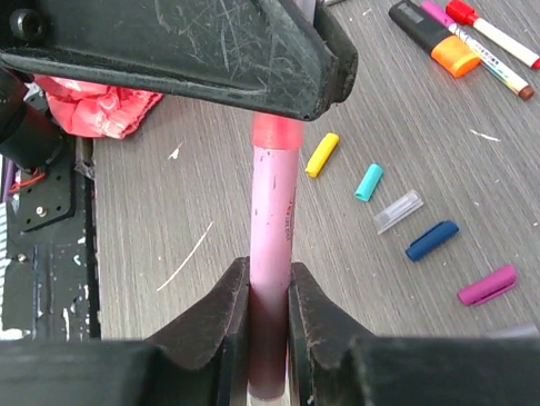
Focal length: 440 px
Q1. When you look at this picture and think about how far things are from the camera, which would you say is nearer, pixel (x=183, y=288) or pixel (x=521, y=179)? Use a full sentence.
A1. Of pixel (x=183, y=288) and pixel (x=521, y=179), the camera is closer to pixel (x=521, y=179).

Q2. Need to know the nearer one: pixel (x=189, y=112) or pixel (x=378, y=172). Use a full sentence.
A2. Depth-wise, of pixel (x=189, y=112) and pixel (x=378, y=172), the nearer is pixel (x=378, y=172).

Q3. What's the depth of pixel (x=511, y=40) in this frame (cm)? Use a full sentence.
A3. Pixel (x=511, y=40) is at a depth of 37.3 centimeters.

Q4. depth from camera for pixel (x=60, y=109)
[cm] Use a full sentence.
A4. The distance from the camera to pixel (x=60, y=109) is 48.8 centimeters.

